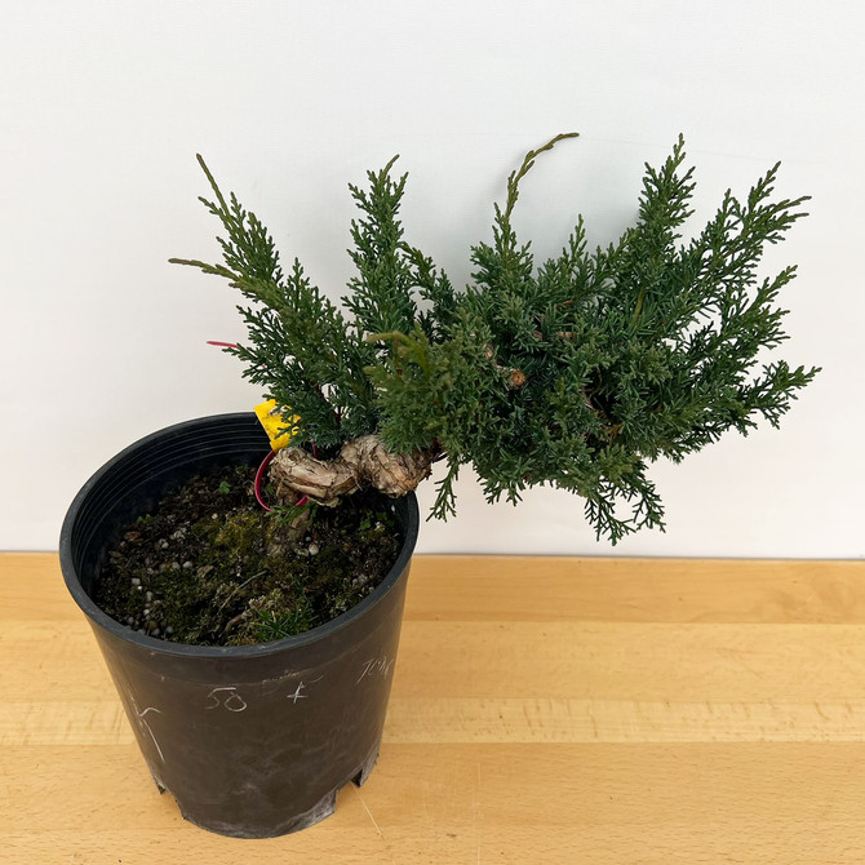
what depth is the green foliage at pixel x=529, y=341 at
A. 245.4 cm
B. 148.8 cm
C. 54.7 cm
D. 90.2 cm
C. 54.7 cm

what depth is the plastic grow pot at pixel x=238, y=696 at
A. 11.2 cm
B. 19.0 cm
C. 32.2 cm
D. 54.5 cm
D. 54.5 cm

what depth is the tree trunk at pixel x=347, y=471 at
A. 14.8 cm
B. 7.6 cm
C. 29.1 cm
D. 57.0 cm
D. 57.0 cm

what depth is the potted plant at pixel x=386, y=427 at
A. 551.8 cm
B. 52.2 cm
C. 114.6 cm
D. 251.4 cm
B. 52.2 cm

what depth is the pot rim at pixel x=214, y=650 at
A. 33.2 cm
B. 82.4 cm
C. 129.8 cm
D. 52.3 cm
D. 52.3 cm

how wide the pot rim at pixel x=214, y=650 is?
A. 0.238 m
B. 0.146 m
B. 0.146 m

